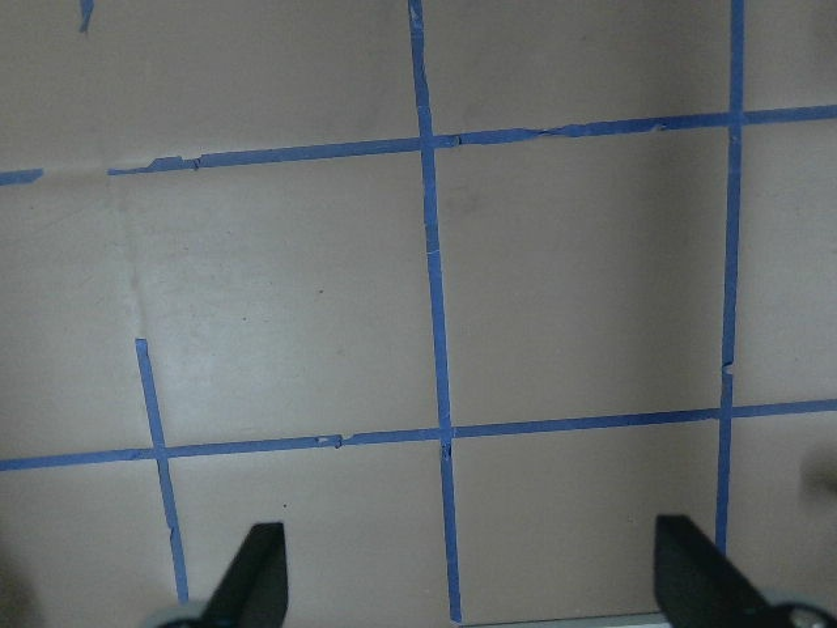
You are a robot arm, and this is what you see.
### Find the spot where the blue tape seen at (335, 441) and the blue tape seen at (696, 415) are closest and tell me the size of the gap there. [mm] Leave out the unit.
11

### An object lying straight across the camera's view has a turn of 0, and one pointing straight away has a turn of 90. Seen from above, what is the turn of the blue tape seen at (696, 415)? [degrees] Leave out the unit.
5

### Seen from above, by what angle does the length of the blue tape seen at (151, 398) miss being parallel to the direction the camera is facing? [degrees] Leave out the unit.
6

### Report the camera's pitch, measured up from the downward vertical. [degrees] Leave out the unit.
12

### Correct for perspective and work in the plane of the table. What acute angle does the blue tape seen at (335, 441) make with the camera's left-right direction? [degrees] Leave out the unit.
4

